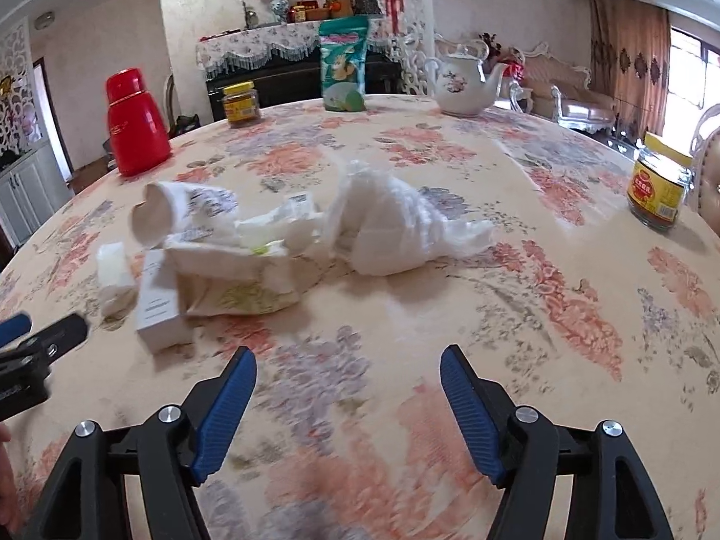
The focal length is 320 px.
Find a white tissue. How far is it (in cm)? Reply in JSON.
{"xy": [382, 227], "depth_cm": 20.0}
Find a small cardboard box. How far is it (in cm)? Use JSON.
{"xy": [162, 326], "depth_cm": 17.9}
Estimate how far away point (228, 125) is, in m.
0.731
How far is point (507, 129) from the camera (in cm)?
53.7
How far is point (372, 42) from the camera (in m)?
2.127
